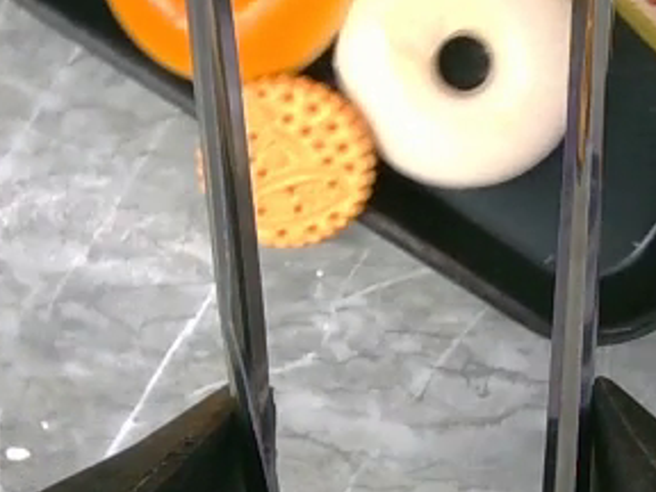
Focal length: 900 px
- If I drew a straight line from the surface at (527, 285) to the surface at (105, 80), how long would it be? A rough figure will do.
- ~14 centimetres.
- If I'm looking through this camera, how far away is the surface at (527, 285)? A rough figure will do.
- ~27 centimetres.
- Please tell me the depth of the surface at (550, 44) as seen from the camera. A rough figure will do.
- ~24 centimetres.
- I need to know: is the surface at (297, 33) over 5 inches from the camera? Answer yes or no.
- Yes.
